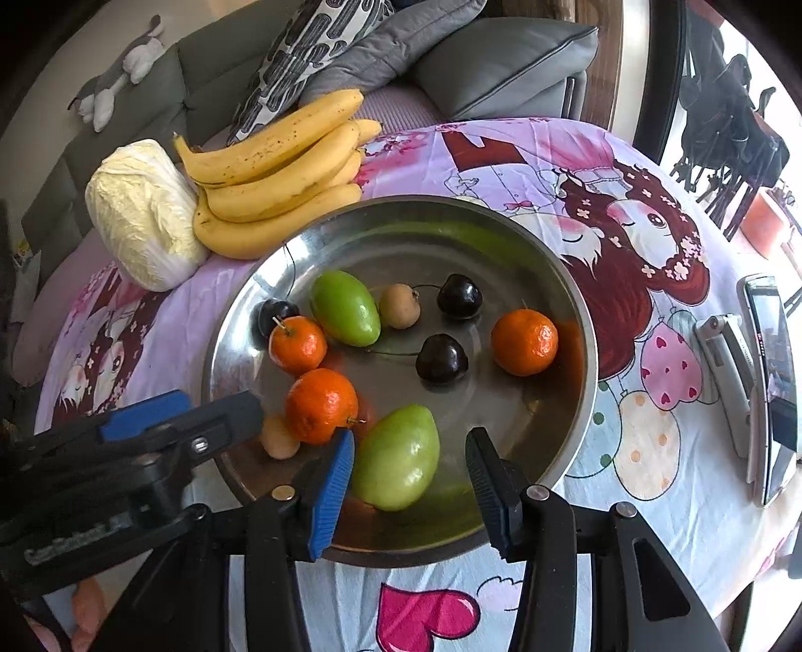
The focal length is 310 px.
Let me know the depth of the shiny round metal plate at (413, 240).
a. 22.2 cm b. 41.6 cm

a. 22.2 cm

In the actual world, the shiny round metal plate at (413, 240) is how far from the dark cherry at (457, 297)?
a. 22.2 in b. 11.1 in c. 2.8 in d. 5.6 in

c. 2.8 in

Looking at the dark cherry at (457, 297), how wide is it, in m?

0.027 m

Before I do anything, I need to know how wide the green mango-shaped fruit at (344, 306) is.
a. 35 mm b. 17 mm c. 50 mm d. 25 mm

a. 35 mm

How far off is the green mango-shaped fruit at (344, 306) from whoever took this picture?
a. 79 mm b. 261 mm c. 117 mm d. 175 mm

d. 175 mm

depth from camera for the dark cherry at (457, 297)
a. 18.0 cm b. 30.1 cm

a. 18.0 cm

